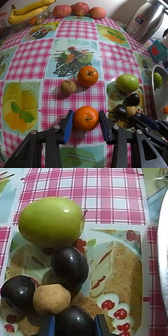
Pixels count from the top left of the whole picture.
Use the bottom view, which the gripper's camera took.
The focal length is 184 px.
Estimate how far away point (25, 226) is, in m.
0.129
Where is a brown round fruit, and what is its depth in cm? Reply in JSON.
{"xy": [52, 299], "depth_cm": 12.0}
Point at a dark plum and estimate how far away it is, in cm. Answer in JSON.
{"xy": [73, 323], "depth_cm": 11.2}
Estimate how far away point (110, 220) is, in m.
0.151
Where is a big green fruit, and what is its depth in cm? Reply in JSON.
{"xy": [50, 222], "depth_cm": 12.1}
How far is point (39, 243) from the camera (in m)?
0.133
